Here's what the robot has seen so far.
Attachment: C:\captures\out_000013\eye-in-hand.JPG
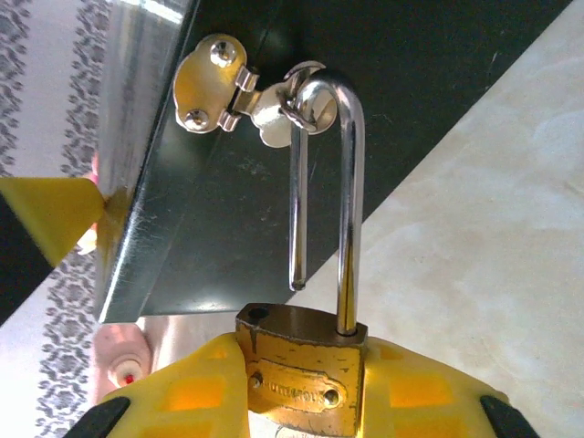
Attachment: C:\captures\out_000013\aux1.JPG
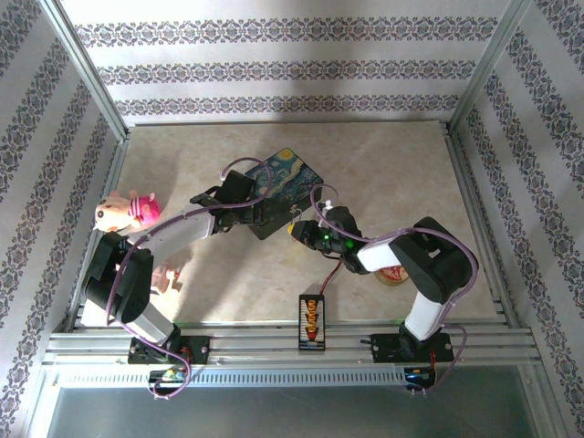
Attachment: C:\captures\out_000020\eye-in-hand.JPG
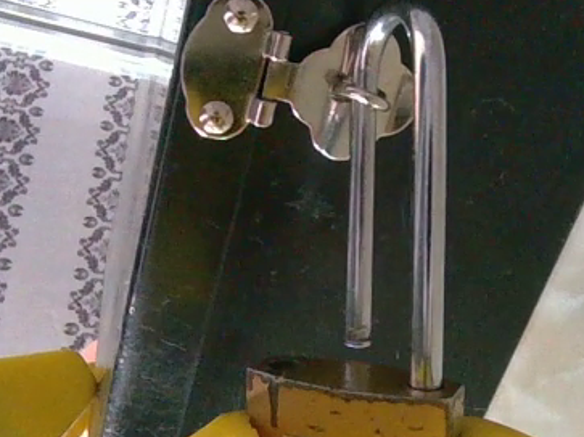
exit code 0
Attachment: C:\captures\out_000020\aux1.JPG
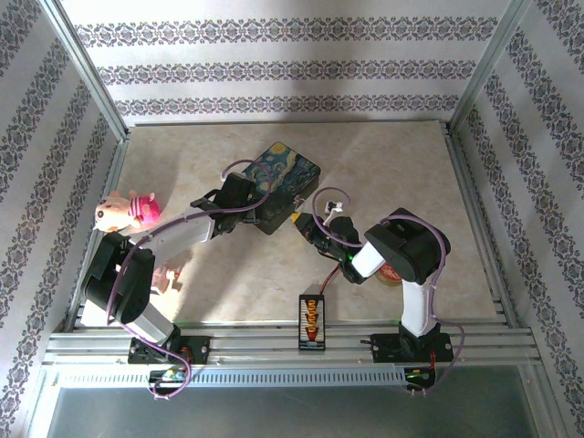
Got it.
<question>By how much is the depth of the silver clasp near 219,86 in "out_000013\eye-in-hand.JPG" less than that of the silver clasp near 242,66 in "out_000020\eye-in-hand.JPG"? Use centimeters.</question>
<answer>2.4 centimetres</answer>
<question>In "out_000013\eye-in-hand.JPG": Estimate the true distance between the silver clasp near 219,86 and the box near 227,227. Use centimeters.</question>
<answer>about 5.5 centimetres</answer>
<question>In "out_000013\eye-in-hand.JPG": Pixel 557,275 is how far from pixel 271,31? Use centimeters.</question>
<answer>about 8.7 centimetres</answer>
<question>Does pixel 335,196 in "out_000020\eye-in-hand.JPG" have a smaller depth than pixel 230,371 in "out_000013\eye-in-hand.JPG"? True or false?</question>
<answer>false</answer>
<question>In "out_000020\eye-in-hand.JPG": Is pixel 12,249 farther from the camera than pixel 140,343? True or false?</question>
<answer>true</answer>
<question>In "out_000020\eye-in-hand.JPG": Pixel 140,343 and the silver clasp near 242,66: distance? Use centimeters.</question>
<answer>about 6.9 centimetres</answer>
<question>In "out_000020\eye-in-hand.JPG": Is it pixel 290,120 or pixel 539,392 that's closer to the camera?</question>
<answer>pixel 290,120</answer>
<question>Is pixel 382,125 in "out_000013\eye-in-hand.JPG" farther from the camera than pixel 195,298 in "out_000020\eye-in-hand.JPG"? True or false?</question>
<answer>false</answer>
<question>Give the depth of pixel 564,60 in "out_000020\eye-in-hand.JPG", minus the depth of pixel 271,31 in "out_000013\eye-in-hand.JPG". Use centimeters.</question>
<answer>3.7 centimetres</answer>
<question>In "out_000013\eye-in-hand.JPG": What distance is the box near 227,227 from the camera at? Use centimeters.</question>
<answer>about 12.3 centimetres</answer>
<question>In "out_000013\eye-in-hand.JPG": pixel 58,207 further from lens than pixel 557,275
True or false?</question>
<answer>true</answer>
